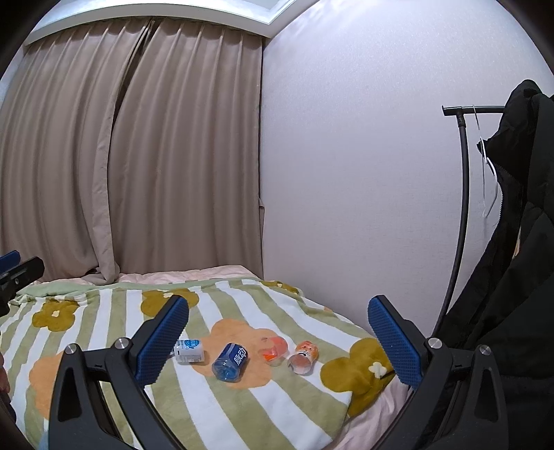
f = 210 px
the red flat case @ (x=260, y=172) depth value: Can't see any red flat case.
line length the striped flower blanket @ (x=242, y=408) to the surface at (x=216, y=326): 12.6 in.
